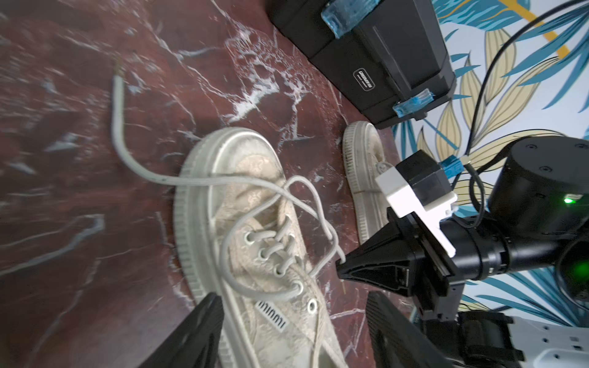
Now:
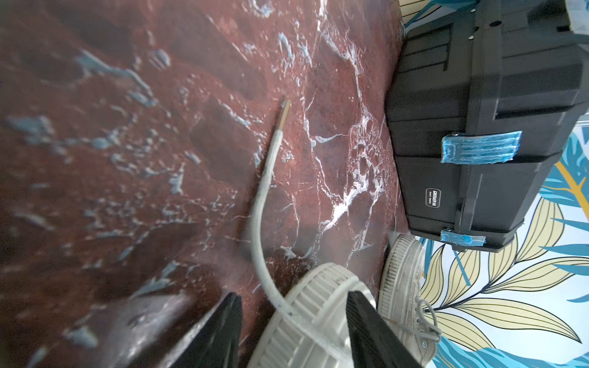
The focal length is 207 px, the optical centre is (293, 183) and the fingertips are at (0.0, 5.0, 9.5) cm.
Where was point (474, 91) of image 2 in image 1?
out of view
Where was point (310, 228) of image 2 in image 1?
[210, 119]
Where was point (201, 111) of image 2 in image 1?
[47, 43]
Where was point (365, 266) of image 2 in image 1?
[312, 155]
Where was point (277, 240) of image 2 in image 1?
[171, 126]
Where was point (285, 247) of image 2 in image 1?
[184, 131]
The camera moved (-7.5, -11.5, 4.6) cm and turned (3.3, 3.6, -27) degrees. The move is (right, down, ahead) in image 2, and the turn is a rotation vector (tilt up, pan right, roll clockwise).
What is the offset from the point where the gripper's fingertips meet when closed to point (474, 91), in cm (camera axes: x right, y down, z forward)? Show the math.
Match in image 1: out of view, so can't triangulate
Depth by eye ~ 21.3 cm
Right of the camera ~ 18.7 cm
Down from the camera ~ -8.9 cm
From the fingertips = (right, down, depth) - fingertips = (18.7, -8.9, 21.3) - (0.0, 5.0, 9.5) = (18.7, -13.9, 11.8) cm
Would the fingertips close on that exact spot? no
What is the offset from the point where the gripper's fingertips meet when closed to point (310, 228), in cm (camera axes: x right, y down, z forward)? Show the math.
Match in image 1: (210, 119)
Lens distortion: small
With the camera's turn undone = (210, 119) rotated by (-3.3, -3.6, 27) degrees = (233, 97)
Shift in y = 97 - 228 = -131 px
Pixels from centre = 97 - 183 = -86 px
Depth = (focal length * move down - pixels from centre * move ahead) / shift = (207 * (-11.5) - (-86) * 4.6) / (-131) = (-2380.5 - (-395.6)) / (-131) = -1984.9 / (-131) = 15.2 cm
Right of the camera ~ 1.3 cm
Down from the camera ~ 3.1 cm
From the fingertips = (right, down, depth) - fingertips = (1.3, 3.1, 15.2) - (0.0, 5.0, 9.5) = (1.3, -1.9, 5.7) cm
Would the fingertips close on that exact spot? no
